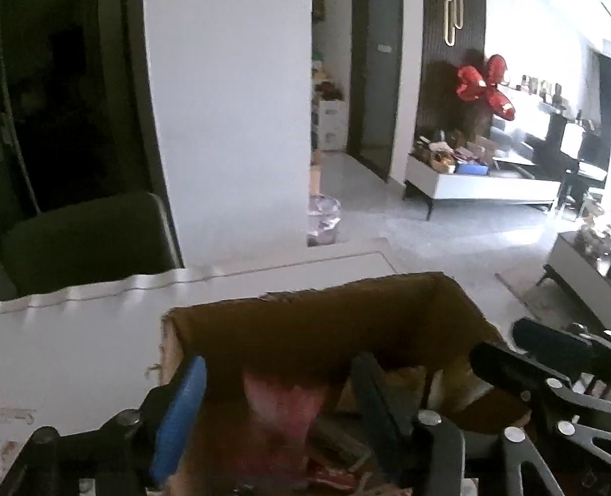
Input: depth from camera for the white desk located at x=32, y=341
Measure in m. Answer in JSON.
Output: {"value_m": 0.320}
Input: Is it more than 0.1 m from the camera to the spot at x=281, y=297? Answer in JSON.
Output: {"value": true}
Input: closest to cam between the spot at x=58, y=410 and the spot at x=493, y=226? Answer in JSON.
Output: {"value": "spot at x=58, y=410"}
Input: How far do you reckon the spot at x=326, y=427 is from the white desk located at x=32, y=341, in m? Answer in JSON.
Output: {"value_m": 0.451}
